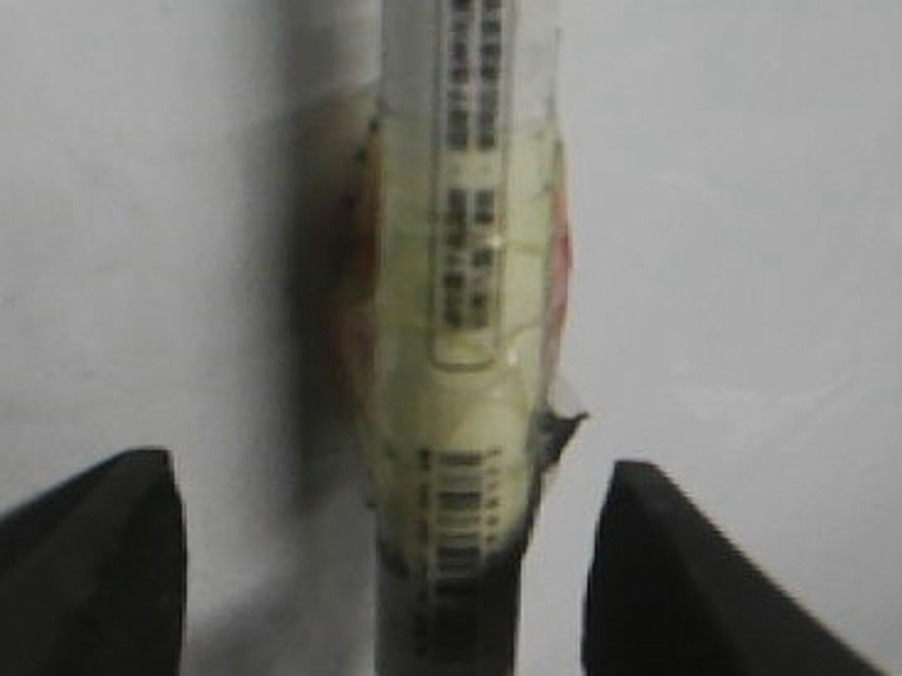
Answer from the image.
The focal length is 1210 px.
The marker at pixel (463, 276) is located 3.5 centimetres from the end effector's fingertips.
